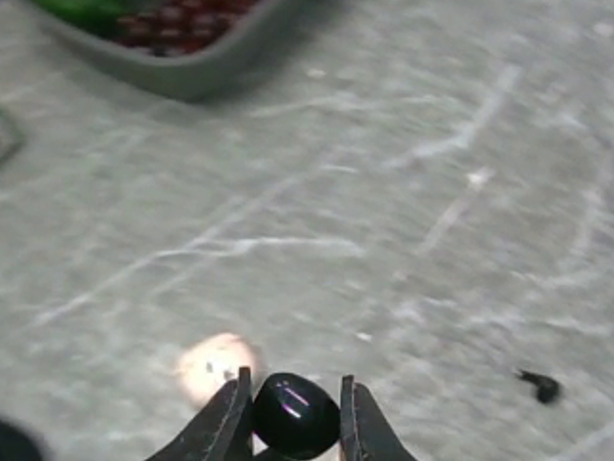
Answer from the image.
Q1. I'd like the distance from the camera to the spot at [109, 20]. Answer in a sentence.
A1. It's 692 mm away.

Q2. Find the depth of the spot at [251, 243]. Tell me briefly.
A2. 583 mm, roughly.

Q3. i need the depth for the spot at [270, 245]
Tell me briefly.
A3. Maybe 580 mm.

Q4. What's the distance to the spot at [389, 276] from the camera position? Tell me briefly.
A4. 553 mm, roughly.

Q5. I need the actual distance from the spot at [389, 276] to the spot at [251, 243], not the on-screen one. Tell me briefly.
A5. Best guess: 110 mm.

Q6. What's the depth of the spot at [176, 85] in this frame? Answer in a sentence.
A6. It's roughly 641 mm from the lens.

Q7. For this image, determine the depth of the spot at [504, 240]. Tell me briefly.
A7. Looks like 559 mm.

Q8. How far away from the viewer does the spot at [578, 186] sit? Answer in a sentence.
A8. Its depth is about 578 mm.

